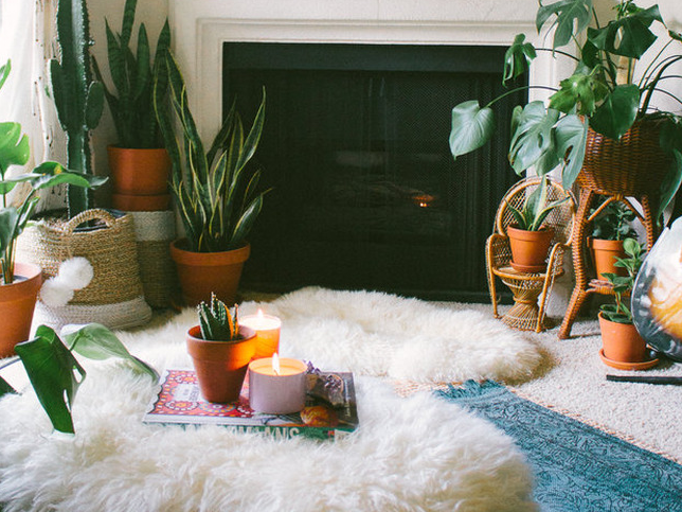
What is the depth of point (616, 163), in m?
2.578
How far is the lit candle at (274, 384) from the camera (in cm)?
138.3
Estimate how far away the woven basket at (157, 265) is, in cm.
308.0
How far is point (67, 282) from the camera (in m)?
2.551
